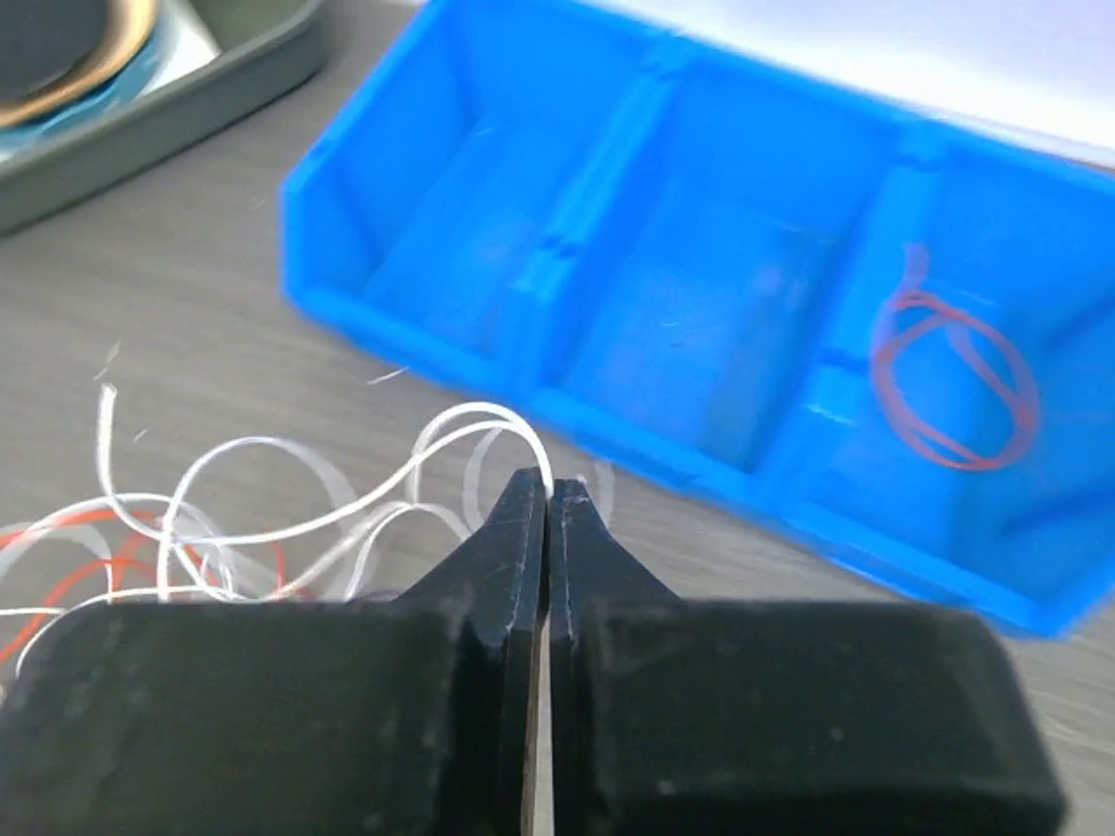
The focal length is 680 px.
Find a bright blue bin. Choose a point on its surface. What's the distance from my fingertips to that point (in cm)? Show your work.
Where the fingertips would meet: pixel (547, 499), depth ≈ 14.9 cm
Bright blue bin: pixel (610, 225), depth ≈ 38.6 cm
Forward = object depth − fingertip depth = 38.6 − 14.9 = 23.7 cm
Right of the fingertips ≈ 3.1 cm
Down from the fingertips ≈ -12.6 cm
Total distance = √(forward² + right² + down²) = √(23.7² + 3.1² + (-12.6)²) = 27.0 cm
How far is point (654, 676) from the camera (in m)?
0.033
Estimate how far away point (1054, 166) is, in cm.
36.9
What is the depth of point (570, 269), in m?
0.346
